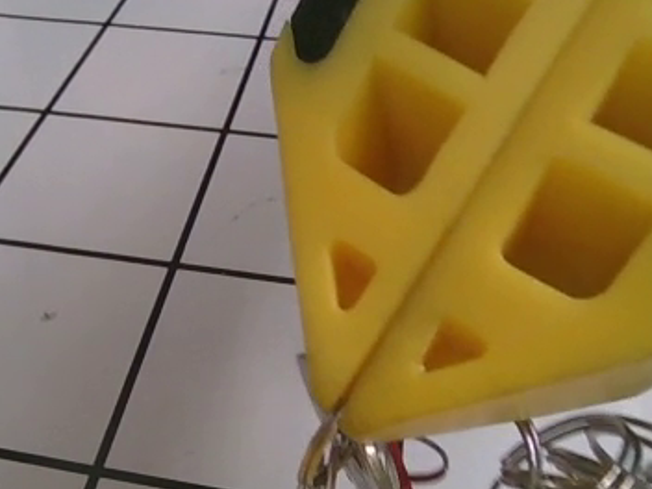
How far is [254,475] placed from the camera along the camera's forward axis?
244 millimetres

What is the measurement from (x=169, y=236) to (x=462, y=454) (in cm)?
15.6

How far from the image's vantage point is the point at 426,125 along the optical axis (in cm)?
7.5

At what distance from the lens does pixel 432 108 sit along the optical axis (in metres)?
0.073

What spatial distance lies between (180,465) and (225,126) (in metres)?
0.199

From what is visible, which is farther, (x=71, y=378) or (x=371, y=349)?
(x=71, y=378)

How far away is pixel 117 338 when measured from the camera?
0.282 meters

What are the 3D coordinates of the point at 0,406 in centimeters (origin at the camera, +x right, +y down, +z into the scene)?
(-11.9, 5.9, 25.6)

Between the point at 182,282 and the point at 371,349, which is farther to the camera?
the point at 182,282

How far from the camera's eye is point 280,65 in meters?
0.076

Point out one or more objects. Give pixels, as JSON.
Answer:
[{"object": "keyring", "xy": [602, 465]}]

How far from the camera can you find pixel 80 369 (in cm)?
27.0

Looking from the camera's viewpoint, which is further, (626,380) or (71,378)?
(71,378)

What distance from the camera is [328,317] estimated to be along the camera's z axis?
73mm

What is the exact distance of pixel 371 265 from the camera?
0.072 metres

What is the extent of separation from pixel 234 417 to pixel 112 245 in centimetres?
10.6

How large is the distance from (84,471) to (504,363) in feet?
0.687

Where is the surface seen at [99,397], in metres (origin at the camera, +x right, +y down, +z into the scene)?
(-0.084, 0.056, 0.262)
